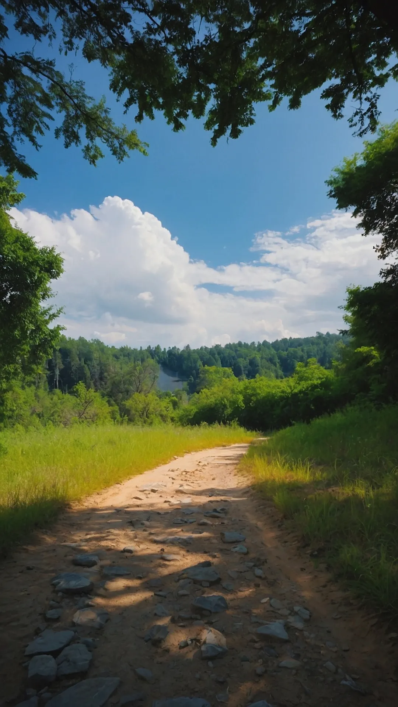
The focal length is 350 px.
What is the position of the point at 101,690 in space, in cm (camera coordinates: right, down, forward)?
(-56, 194, 200)

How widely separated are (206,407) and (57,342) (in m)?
25.4

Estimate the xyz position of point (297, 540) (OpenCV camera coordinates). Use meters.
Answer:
(1.22, 2.31, 4.29)

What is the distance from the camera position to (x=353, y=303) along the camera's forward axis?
31.9 feet

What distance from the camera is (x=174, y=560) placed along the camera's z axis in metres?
3.82

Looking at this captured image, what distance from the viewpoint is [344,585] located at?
3.16m

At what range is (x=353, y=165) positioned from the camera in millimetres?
13266

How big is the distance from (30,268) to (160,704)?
14.6 metres

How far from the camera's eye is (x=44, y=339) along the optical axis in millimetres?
16234

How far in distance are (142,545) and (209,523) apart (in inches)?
47.3

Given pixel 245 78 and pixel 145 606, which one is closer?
pixel 145 606

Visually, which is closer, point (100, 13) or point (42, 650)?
point (42, 650)

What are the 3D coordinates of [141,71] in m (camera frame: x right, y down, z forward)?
(-0.79, -3.88, 4.77)

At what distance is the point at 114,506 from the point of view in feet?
19.6

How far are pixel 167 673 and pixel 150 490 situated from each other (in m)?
4.98

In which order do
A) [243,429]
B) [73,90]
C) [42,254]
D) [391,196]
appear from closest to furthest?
[73,90] < [391,196] < [42,254] < [243,429]

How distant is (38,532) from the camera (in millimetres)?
4520

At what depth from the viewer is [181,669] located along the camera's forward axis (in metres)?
2.23

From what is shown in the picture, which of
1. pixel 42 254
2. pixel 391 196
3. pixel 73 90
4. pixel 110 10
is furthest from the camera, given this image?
pixel 42 254

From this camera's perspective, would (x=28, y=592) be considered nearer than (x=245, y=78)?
Yes

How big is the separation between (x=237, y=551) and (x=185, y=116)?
20.4 ft

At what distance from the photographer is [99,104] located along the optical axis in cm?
614

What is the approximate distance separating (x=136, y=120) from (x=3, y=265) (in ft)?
33.6
